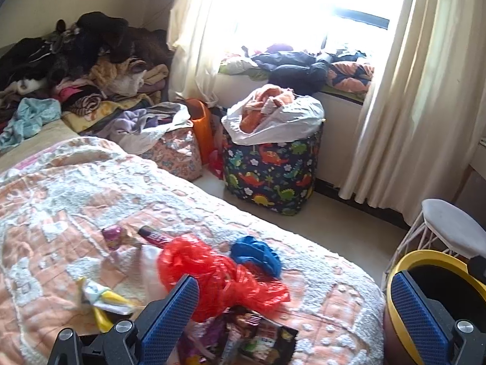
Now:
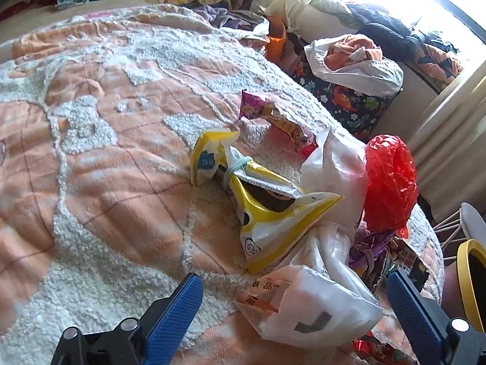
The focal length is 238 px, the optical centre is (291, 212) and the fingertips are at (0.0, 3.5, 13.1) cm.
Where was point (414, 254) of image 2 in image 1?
[276, 323]
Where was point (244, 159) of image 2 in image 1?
[100, 291]
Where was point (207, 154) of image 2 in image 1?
[83, 293]
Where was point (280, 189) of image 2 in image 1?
[116, 310]
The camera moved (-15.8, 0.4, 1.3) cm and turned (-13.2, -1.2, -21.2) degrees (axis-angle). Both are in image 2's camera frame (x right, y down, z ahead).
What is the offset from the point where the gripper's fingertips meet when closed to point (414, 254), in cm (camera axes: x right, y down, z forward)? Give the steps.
Same point in image 1: (276, 323)
Lens distortion: too large to triangulate
Estimated depth ≈ 20.6 cm
Right of the camera ≈ 11.9 cm
Down from the camera ≈ 4.0 cm
From the fingertips = (right, down, depth) - fingertips = (11.9, 4.0, 20.6) - (0.0, 3.5, 13.1) = (11.9, 0.5, 7.5) cm
Would closing now pinch that exact spot? no
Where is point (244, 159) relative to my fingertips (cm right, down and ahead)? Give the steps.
Same point in image 1: (100, 291)
Lens distortion: too large to triangulate
Estimated depth ≈ 16.0 cm
Right of the camera = (x - centre x) × depth / focal length = (244 - 291) × 16.0 / 238 = -3.2 cm
Down from the camera = (y - centre y) × depth / focal length = (159 - 212) × 16.0 / 238 = -3.6 cm
From the fingertips = (right, down, depth) - fingertips = (-3.2, -3.6, 16.0) - (0.0, 3.5, 13.1) = (-3.2, -7.1, 2.9) cm
Would closing now pinch that exact spot? no
